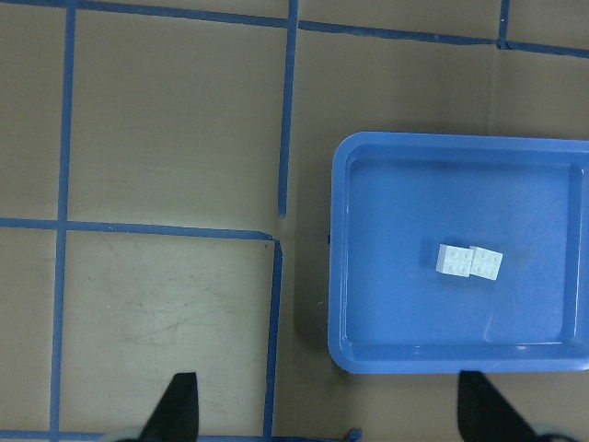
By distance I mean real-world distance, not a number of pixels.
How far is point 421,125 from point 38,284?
1.541ft

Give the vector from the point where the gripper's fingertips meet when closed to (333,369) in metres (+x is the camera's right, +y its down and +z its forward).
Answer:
(0.031, 0.115, 0.342)

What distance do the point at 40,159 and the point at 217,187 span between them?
195 millimetres

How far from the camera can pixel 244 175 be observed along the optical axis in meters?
0.485

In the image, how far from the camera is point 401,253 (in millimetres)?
501

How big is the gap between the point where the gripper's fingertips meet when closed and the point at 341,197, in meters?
0.316

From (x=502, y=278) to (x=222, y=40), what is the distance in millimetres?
428

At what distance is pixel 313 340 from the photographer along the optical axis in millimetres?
499

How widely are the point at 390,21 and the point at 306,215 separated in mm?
241

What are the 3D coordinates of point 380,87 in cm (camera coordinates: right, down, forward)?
(9.6, -15.5, 49.1)

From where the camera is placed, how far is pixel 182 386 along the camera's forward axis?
0.437 feet

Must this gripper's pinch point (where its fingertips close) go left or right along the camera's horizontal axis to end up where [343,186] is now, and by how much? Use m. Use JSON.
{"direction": "right", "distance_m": 0.038}

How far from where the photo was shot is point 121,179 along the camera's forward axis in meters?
0.475

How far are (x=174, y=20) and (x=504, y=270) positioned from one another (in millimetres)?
477

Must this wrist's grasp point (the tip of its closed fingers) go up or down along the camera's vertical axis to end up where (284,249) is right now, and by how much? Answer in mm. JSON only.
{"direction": "up", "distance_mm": 27}

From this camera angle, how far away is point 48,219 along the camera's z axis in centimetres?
47.1

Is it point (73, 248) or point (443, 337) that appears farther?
point (443, 337)

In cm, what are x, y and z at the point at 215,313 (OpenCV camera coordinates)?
(-9.3, 10.4, 48.9)

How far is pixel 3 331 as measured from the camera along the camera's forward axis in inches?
18.63

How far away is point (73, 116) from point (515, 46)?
0.512m

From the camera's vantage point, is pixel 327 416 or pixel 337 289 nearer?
pixel 337 289

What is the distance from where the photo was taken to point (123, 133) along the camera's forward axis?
0.473 metres

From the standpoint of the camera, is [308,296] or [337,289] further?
[308,296]

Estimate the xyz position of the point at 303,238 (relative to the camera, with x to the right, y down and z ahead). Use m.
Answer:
(0.007, 0.018, 0.493)

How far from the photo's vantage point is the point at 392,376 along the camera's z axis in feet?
1.666
